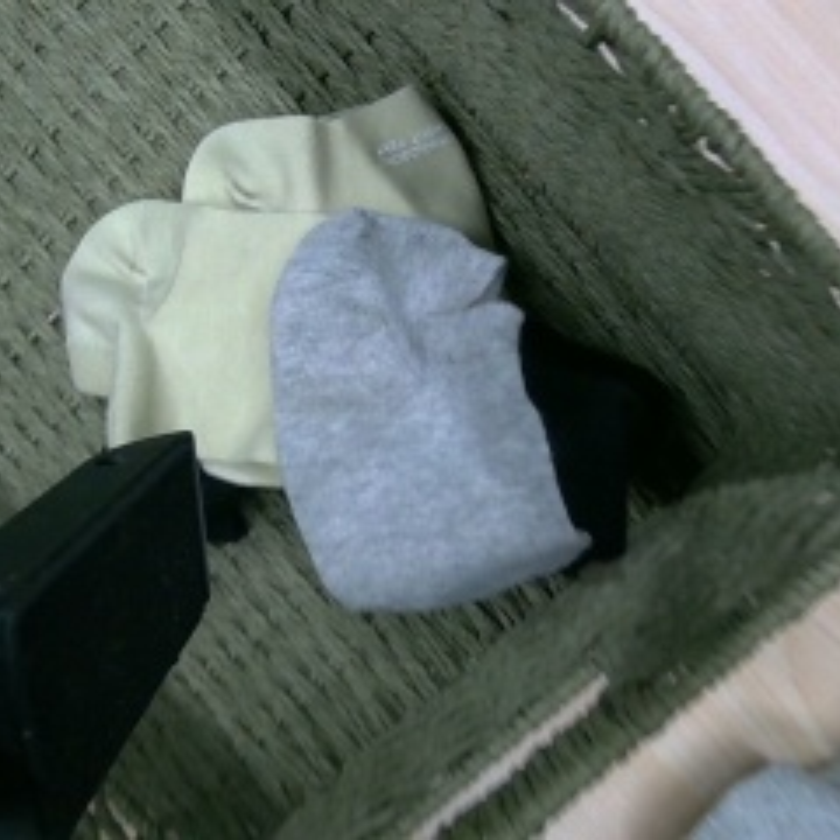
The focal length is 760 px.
Jaw opening for the grey sock at column 418, row 463? Reply in plain English. Answer: The grey sock at column 418, row 463: about 6.9 centimetres.
how long is the grey sock at column 418, row 463
Reply in plain English. Answer: It's about 11.2 centimetres long.
Who is nearer to the camera, the grey sock at column 418, row 463 or the cream sock at column 376, row 155? Reply in plain English. Answer: The grey sock is nearer.
